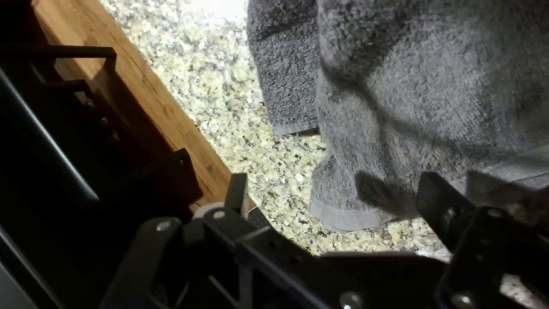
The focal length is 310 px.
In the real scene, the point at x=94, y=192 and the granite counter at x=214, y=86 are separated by 829 mm, point to point.
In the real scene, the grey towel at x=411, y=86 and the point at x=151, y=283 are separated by 173 mm, point to point.
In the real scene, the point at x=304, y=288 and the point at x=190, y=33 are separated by 299 mm, point to point.
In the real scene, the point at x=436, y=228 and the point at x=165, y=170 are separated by 1468 mm, point to point.
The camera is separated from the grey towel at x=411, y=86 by 189 mm.
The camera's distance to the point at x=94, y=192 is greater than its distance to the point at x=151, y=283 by 879 mm.
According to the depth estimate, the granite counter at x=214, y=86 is 322 mm from the camera.
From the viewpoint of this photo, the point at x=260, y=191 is 340 mm away.
